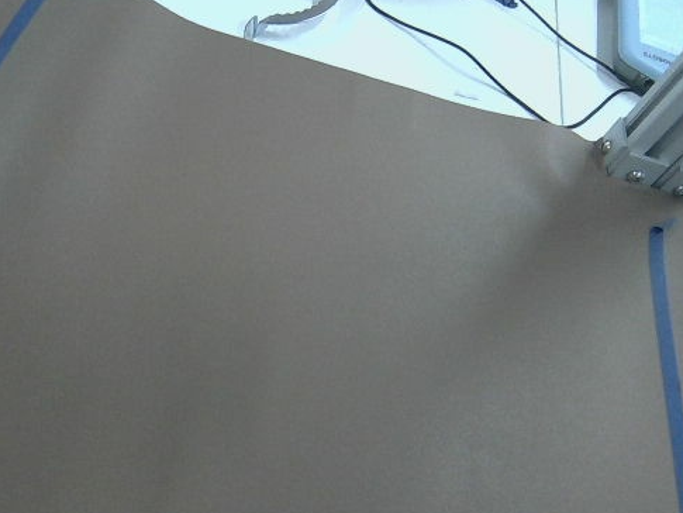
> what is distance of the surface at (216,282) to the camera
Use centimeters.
31.8cm
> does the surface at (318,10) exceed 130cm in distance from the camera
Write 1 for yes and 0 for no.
0
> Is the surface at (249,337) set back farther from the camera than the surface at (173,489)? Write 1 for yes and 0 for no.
1
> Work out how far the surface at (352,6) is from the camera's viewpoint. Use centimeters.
63.1cm
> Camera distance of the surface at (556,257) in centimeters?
38.2cm
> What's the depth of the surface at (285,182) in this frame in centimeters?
36.1cm
